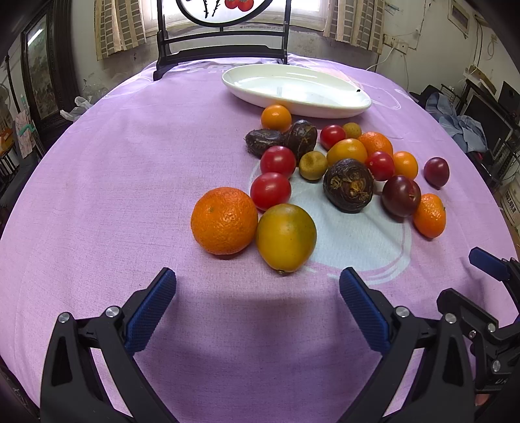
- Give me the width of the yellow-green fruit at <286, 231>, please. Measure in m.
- It measures about 0.038m.
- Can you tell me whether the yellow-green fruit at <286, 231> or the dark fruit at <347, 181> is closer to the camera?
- The yellow-green fruit is closest.
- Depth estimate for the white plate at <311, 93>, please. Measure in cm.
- I'd estimate 30.5cm.
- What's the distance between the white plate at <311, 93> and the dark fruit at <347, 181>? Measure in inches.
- I get 9.9in.
